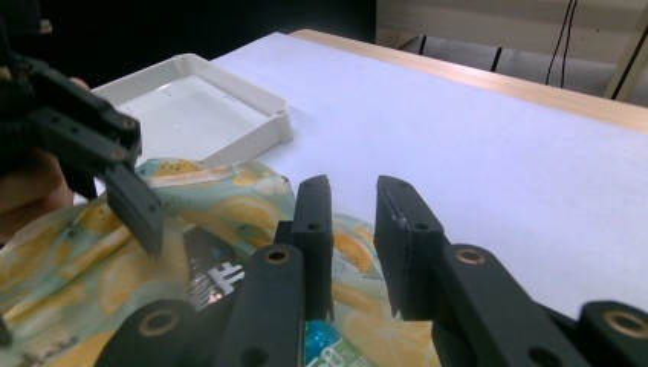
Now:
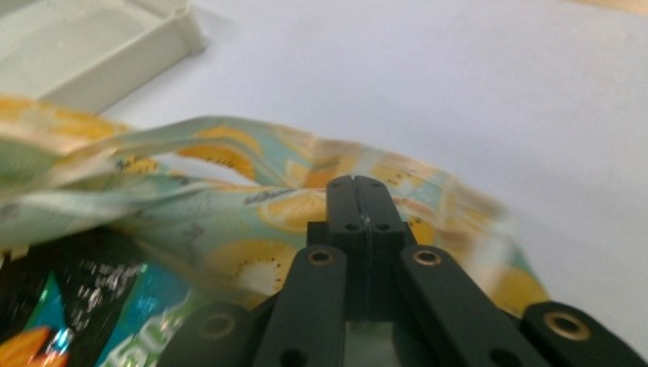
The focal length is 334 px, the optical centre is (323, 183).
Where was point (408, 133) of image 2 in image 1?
[463, 223]
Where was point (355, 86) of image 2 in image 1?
[417, 180]
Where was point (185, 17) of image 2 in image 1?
[284, 116]
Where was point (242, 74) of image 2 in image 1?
[324, 162]
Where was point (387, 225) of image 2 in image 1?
on the gripper
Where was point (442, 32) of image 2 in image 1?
[488, 140]
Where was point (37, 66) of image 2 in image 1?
[159, 142]
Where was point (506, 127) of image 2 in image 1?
[545, 225]
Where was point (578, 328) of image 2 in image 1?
on the gripper
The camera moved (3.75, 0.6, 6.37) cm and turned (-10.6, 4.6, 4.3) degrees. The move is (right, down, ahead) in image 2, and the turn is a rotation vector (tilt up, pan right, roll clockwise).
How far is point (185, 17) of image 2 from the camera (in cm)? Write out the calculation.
Match in image 1: (284, 116)
Lens distortion: small
Corrected for the turn = (284, 116) rotated by (10.6, -4.6, -4.3) degrees = (246, 52)
Parallax in x = 246 - 185 = 61 px
Pixels from centre = 246 - 323 = -77 px
Depth = (focal length × move right - pixels from centre × move ahead) / parallax = (334 × 3.75 - (-77) × 6.37) / 61 = (1252.5 - (-490.49)) / 61 = 1742.99 / 61 = 28.6 cm
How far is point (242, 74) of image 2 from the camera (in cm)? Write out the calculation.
Match in image 1: (324, 162)
Lens distortion: small
Corrected for the turn = (324, 162) rotated by (10.6, -4.6, -4.3) degrees = (293, 99)
Parallax in x = 293 - 242 = 51 px
Pixels from centre = 293 - 323 = -30 px
Depth = (focal length × move right - pixels from centre × move ahead) / parallax = (334 × 3.75 - (-30) × 6.37) / 51 = (1252.5 - (-191.1)) / 51 = 1443.6 / 51 = 28.3 cm
